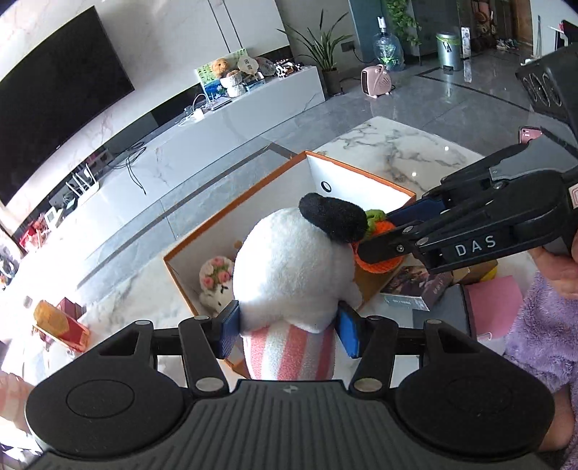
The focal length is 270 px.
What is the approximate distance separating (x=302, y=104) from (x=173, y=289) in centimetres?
174.3

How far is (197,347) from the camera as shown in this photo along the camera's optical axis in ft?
0.256

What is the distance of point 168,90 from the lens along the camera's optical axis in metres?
1.437

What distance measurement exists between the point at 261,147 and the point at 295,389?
1.699m

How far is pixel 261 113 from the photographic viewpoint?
65.57 inches

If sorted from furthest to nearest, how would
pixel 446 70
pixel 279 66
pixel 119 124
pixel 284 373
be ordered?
pixel 446 70, pixel 279 66, pixel 119 124, pixel 284 373

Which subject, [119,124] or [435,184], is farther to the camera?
[119,124]

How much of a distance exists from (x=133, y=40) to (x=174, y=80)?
42.7 cm

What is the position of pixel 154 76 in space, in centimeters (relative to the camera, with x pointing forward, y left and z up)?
(132.1, 85.4, 106.6)

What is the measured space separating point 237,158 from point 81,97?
1093 millimetres

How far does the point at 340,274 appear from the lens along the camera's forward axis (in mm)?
131

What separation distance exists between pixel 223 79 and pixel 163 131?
1.731 feet

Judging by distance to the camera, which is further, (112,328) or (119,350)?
(112,328)

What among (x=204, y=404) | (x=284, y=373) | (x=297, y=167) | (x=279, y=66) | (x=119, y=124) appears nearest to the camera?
(x=204, y=404)

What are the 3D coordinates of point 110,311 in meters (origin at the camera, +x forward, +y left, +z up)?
(0.496, 0.399, -0.149)

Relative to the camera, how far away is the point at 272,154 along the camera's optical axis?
1517 mm

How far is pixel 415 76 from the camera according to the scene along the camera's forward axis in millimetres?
1923

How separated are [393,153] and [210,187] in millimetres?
1145

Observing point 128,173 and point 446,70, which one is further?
point 446,70

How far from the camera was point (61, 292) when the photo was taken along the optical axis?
1.338 m

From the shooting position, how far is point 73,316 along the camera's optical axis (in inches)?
28.36

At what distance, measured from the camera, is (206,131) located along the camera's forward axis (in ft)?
5.015

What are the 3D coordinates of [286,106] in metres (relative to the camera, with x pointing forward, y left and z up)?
(1.734, 0.022, 0.972)
